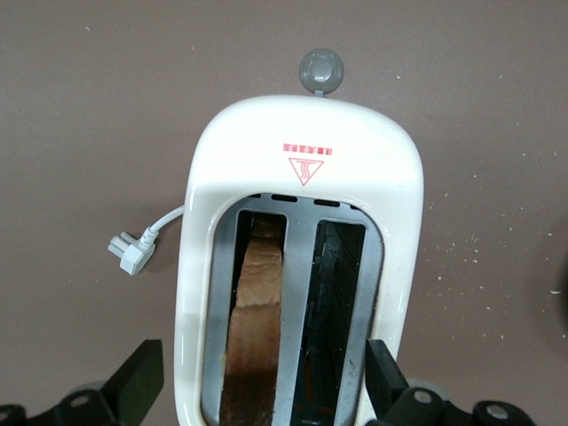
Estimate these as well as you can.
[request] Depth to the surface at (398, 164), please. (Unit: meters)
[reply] Approx. 0.17 meters.
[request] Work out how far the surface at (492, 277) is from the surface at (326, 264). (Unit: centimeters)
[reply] Approx. 21 centimeters.
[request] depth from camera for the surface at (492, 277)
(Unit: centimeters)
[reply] Approx. 35 centimeters.
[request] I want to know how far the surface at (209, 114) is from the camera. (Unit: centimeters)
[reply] Approx. 32 centimeters.
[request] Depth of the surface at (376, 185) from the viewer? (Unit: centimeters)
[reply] Approx. 17 centimeters.
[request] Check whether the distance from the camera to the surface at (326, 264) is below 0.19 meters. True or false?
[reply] False.
